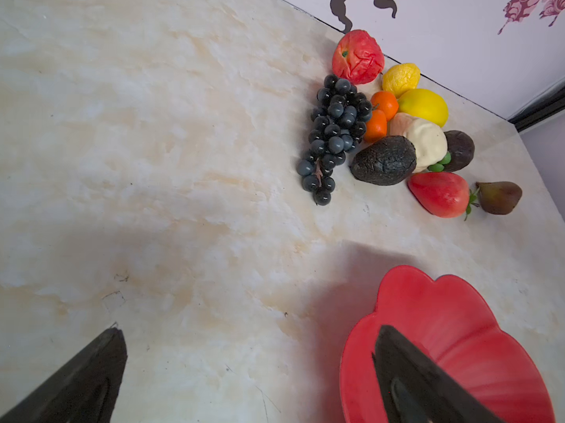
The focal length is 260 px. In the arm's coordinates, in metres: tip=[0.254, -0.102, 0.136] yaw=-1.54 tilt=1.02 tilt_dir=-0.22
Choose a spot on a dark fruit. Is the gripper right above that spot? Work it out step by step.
Dark fruit: pixel (383, 165)
Spot straight below the gripper: (183, 346)
Error right in the image ≈ 0.213 m
Error up in the image ≈ 0.181 m
Image right, in the arm's axes = (cos(yaw), sin(yaw)) = (cos(-1.54), sin(-1.54)) = (0.031, -1.000)
Image up, in the arm's axes = (-sin(yaw), cos(yaw)) = (1.000, 0.031)
Move = error right * image right + error up * image up = 0.213 * (0.031, -1.000) + 0.181 * (1.000, 0.031) = (0.188, -0.207) m
New position = tip + move = (0.254, -0.102) + (0.188, -0.207) = (0.442, -0.309) m
Length of the move = sqrt(0.188^2 + (-0.207)^2) = 0.280 m
Lined up (within 0.02 m)? 0.280 >= 0.02, so no
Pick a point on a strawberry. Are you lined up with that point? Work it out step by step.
Strawberry: pixel (440, 190)
Spot straight below the gripper: (183, 346)
Error right in the image ≈ 0.317 m
Error up in the image ≈ 0.173 m
Image right, in the arm's axes = (cos(yaw), sin(yaw)) = (cos(-1.54), sin(-1.54)) = (0.031, -1.000)
Image up, in the arm's axes = (-sin(yaw), cos(yaw)) = (1.000, 0.031)
Move = error right * image right + error up * image up = 0.317 * (0.031, -1.000) + 0.173 * (1.000, 0.031) = (0.183, -0.312) m
New position = tip + move = (0.254, -0.102) + (0.183, -0.312) = (0.437, -0.414) m
Length of the move = sqrt(0.183^2 + (-0.312)^2) = 0.362 m
Lined up (within 0.02 m)? 0.362 >= 0.02, so no
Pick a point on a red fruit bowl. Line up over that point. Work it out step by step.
Red fruit bowl: pixel (438, 313)
Spot straight below the gripper: (183, 346)
Error right in the image ≈ 0.254 m
Error up in the image ≈ 0.029 m
Image right, in the arm's axes = (cos(yaw), sin(yaw)) = (cos(-1.54), sin(-1.54)) = (0.031, -1.000)
Image up, in the arm's axes = (-sin(yaw), cos(yaw)) = (1.000, 0.031)
Move = error right * image right + error up * image up = 0.254 * (0.031, -1.000) + 0.029 * (1.000, 0.031) = (0.037, -0.253) m
New position = tip + move = (0.254, -0.102) + (0.037, -0.253) = (0.291, -0.355) m
Length of the move = sqrt(0.037^2 + (-0.253)^2) = 0.256 m
Lined up before moving (within 0.02 m)? 0.256 >= 0.02, so no
